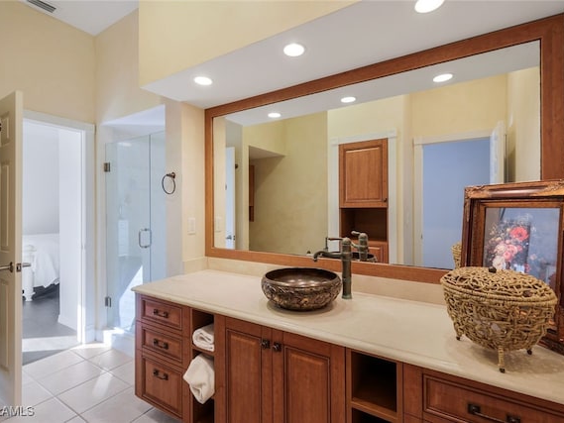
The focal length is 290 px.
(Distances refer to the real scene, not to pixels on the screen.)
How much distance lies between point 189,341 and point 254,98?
1.64m

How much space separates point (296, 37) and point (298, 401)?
1.63 m

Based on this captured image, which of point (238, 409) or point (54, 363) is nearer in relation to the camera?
point (238, 409)

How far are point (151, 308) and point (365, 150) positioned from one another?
1.61 meters

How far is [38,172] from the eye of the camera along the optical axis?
16.0ft

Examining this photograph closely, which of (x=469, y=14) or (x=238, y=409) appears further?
(x=238, y=409)

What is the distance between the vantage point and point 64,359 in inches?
104

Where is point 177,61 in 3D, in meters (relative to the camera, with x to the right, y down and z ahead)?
(-0.61, -0.87, 1.67)

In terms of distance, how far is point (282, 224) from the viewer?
79.6 inches

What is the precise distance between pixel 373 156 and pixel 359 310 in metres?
0.87

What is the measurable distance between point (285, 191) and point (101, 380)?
2.14m

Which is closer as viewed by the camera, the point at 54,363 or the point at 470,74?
the point at 470,74

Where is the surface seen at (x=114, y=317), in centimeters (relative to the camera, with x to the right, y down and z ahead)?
(-176, 111, 301)

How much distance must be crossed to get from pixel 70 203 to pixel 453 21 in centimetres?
356

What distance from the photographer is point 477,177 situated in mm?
1393

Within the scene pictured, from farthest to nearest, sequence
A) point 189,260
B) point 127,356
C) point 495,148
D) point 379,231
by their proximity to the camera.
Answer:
point 127,356
point 189,260
point 379,231
point 495,148

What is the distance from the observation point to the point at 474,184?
54.6 inches

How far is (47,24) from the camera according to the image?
2625 millimetres

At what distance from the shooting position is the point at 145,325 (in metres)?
1.78

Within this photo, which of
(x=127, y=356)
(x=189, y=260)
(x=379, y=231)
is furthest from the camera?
(x=127, y=356)

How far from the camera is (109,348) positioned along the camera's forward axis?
9.42 feet

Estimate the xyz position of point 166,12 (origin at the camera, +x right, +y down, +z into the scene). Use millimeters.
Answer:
(-695, -1193, 1715)

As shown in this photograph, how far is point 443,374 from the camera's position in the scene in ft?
3.09
